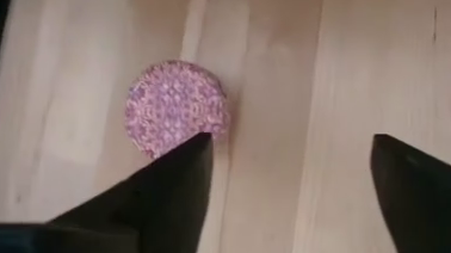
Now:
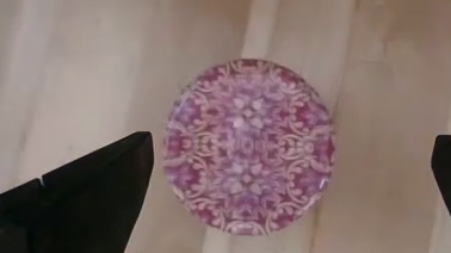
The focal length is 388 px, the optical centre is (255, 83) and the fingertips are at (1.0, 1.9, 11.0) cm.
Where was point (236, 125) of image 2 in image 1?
[165, 99]
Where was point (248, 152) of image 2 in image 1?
[173, 114]
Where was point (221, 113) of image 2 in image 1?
[156, 93]
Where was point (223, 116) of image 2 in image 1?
[157, 94]
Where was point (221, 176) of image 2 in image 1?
[157, 129]
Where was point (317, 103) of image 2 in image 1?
[211, 83]
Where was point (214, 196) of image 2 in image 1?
[154, 141]
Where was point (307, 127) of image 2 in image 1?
[205, 97]
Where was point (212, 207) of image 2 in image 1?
[153, 148]
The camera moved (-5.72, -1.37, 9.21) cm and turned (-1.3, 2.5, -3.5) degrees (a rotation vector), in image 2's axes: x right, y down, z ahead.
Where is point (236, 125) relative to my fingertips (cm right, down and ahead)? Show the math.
Same point in image 1: (165, 99)
Lens distortion: small
Without the rotation = (165, 99) rotated by (1.3, -2.5, 3.5) degrees = (146, 84)
Disparity in x = 146 - 236 = -90 px
Pixels from centre = 146 - 255 = -109 px
Depth = (focal length · move right - pixels from centre · move ahead) / disparity = (388 · (-5.72) - (-109) · 9.21) / (-90) = (-2219.36 - (-1003.89)) / (-90) = -1215.47 / (-90) = 13.5 cm
Right of the camera = (x - centre x) · depth / focal length = (236 - 255) · 13.5 / 388 = -0.7 cm
Down from the camera = (y - centre y) · depth / focal length = (125 - 83) · 13.5 / 388 = 1.5 cm
Offset = (right, down, depth) - fingertips = (-0.7, 1.5, 13.5) - (1.0, 1.9, 11.0) = (-1.7, -0.4, 2.5) cm
Between the fingers? no
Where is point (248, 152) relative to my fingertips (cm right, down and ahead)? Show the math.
Same point in image 1: (173, 114)
Lens distortion: small
Without the rotation = (173, 114) rotated by (1.3, -2.5, 3.5) degrees = (154, 100)
Disparity in x = 154 - 248 = -94 px
Pixels from centre = 154 - 255 = -101 px
Depth = (focal length · move right - pixels from centre · move ahead) / disparity = (388 · (-5.72) - (-101) · 9.21) / (-94) = (-2219.36 - (-930.21)) / (-94) = -1289.15 / (-94) = 13.7 cm
Right of the camera = (x - centre x) · depth / focal length = (248 - 255) · 13.7 / 388 = -0.2 cm
Down from the camera = (y - centre y) · depth / focal length = (152 - 83) · 13.7 / 388 = 2.4 cm
Offset = (right, down, depth) - fingertips = (-0.2, 2.4, 13.7) - (1.0, 1.9, 11.0) = (-1.2, 0.5, 2.7) cm
Between the fingers? no
